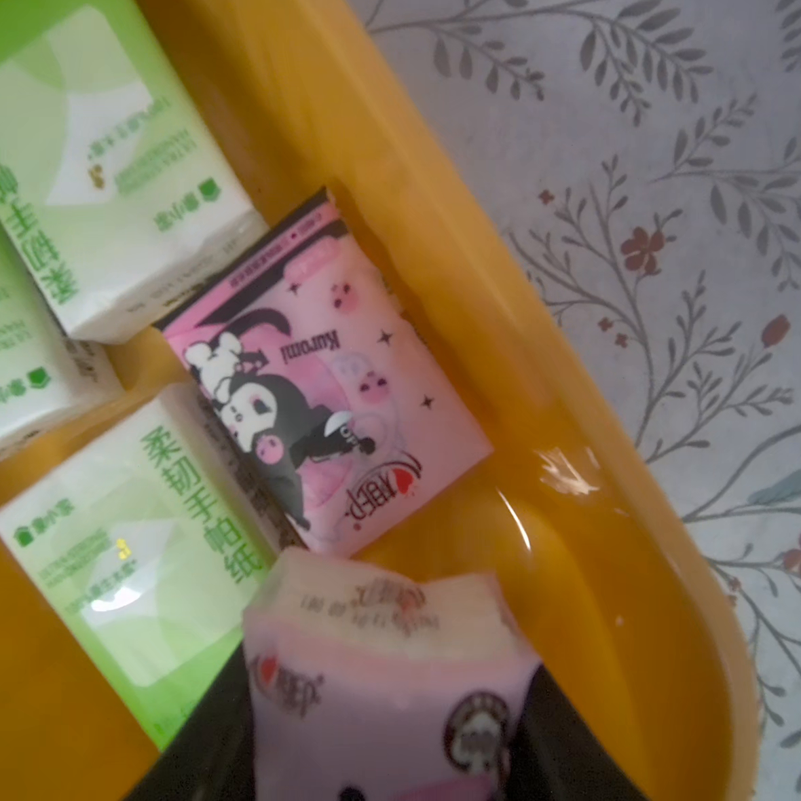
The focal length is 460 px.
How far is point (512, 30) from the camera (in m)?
0.132
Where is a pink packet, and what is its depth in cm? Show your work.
Location: (348, 420)
Endpoints: (240, 256), (413, 511)
Size in pixels = sqrt((413 - 240)**2 + (511 - 256)**2) = 308 px
True size ~ 7.0 cm
Distance = focal length * true size / size in pixels = 460 * 7.0 / 308 = 10.5 cm
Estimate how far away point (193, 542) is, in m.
0.109
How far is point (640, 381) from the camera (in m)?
0.141
